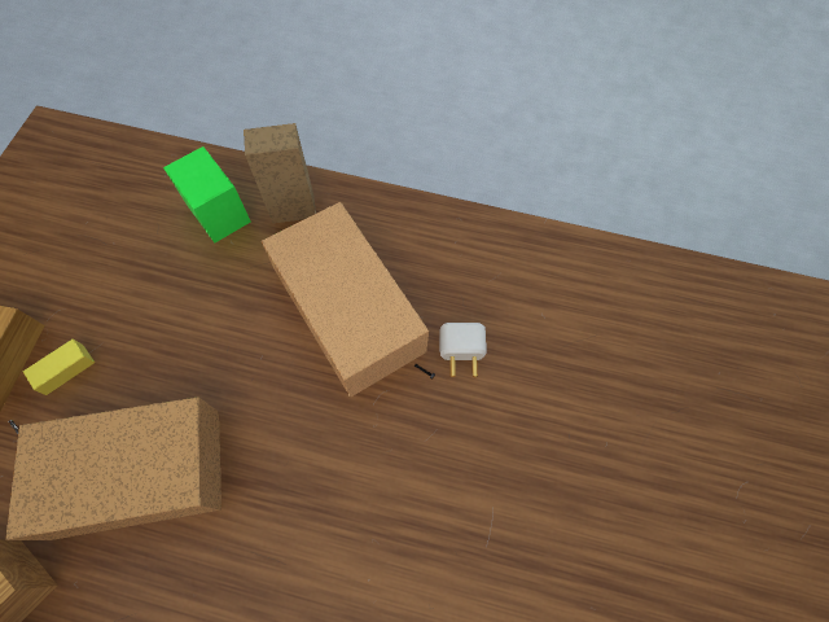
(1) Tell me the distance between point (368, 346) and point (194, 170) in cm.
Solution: 22.9
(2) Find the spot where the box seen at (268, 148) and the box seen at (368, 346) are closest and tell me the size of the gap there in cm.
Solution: 3.0
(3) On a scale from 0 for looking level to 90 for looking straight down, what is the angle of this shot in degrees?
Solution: 66
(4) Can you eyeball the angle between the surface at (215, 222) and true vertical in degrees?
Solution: 0
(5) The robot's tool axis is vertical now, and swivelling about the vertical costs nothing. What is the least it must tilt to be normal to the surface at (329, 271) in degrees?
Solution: 0
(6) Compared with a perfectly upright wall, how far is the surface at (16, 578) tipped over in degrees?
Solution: 1
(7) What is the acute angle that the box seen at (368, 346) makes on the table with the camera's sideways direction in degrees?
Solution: 58
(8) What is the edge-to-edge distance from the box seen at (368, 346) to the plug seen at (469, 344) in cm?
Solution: 1.2
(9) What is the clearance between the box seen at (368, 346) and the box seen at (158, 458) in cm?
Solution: 9.9
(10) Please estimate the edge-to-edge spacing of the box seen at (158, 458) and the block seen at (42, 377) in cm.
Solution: 4.0
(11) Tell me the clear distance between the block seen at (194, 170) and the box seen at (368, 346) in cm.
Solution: 5.8
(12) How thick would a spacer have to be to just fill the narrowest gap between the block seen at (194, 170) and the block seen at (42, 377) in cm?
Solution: 14.4
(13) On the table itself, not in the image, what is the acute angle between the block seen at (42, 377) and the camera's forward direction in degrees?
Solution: 46
